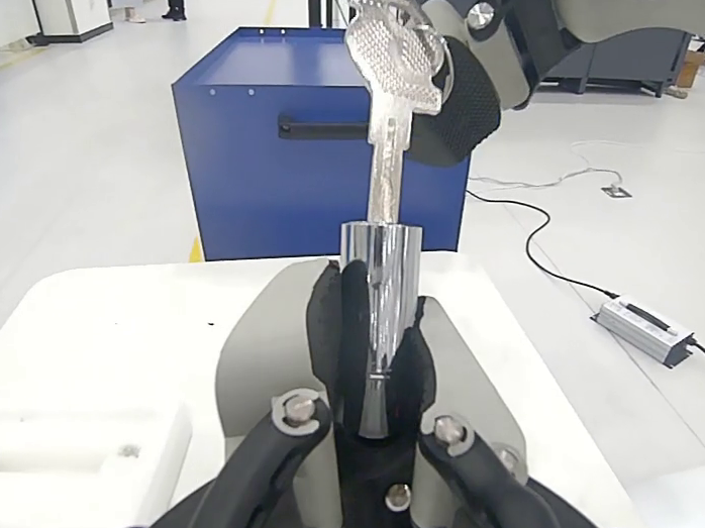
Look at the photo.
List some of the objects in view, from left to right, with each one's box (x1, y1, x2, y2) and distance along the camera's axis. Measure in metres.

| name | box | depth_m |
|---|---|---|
| blue metal cabinet | [173, 27, 468, 259] | 0.651 |
| silver power adapter | [593, 296, 694, 367] | 1.449 |

